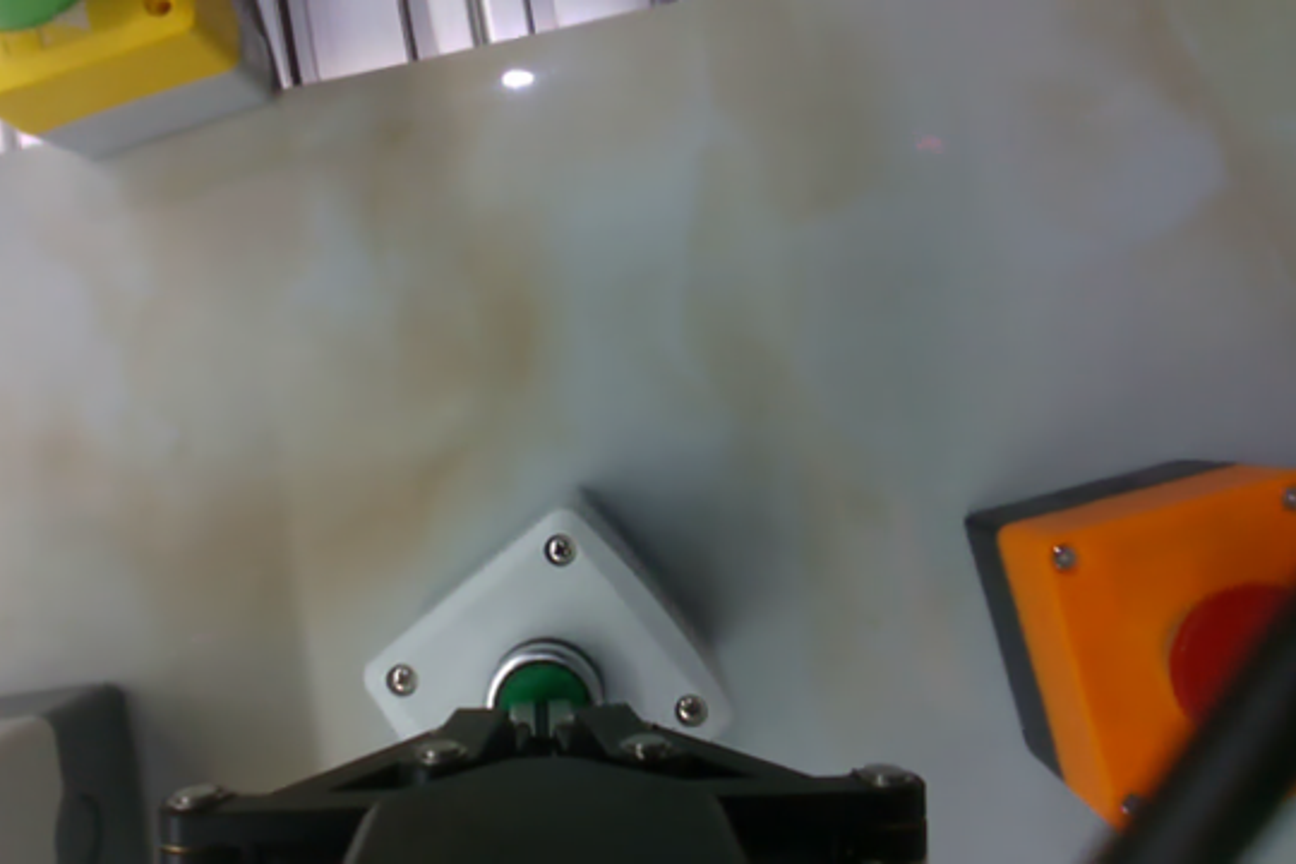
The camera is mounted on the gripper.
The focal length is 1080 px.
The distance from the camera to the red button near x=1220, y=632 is 25 centimeters.
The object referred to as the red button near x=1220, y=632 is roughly 3 centimeters long.
